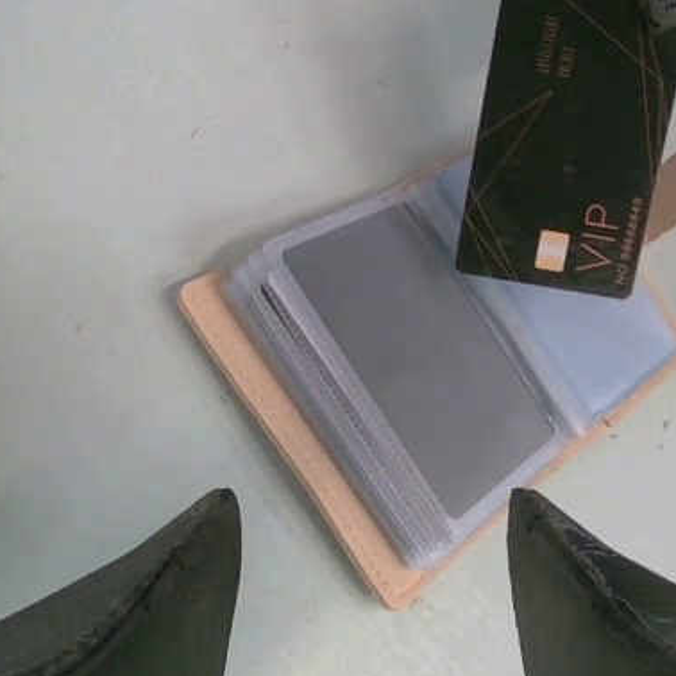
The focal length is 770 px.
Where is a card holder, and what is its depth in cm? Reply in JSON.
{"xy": [426, 378], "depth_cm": 21.6}
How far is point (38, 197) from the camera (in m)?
0.20
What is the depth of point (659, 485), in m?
0.26
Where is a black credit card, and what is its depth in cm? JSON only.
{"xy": [585, 72], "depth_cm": 21.1}
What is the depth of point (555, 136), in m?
0.21
